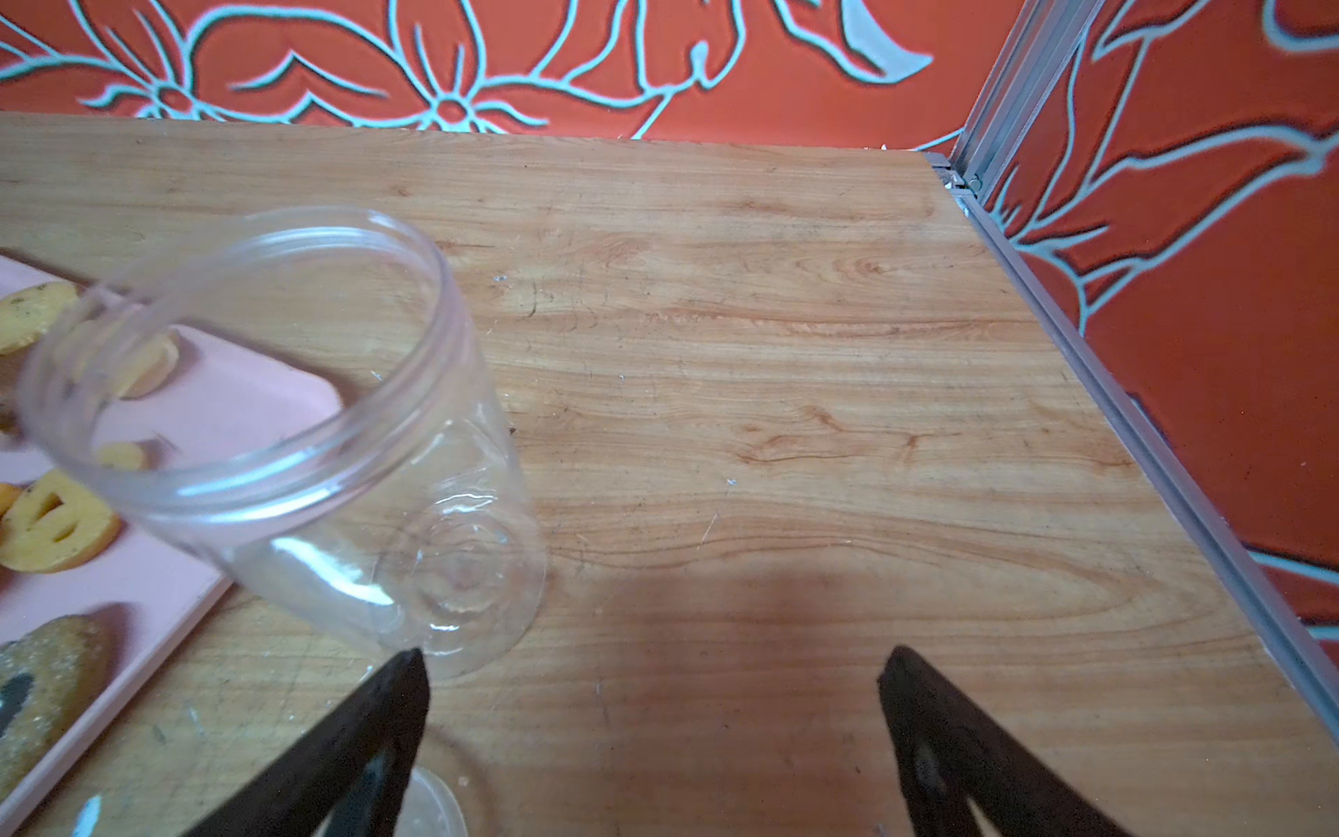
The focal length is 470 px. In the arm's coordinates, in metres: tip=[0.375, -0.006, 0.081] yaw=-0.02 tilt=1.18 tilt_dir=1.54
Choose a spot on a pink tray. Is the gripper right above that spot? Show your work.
Pink tray: pixel (146, 588)
Where the gripper would land: (653, 734)
Gap right in the image ≈ -0.176 m
Gap up in the image ≈ 0.036 m
Image right, in the arm's axes = (cos(yaw), sin(yaw)) = (cos(-0.02), sin(-0.02)) = (1.000, -0.020)
Image up, in the arm's axes = (-sin(yaw), cos(yaw)) = (0.020, 1.000)
Move = gap right · image right + gap up · image up = -0.176 · (1.000, -0.020) + 0.036 · (0.020, 1.000) = (-0.175, 0.040) m
Target = tip + move = (0.375, -0.006) + (-0.175, 0.040) = (0.200, 0.034) m
Length of the move = √((-0.175)² + 0.040²) = 0.180 m
Lined up (within 0.02 m)? 0.180 ≥ 0.02, so no
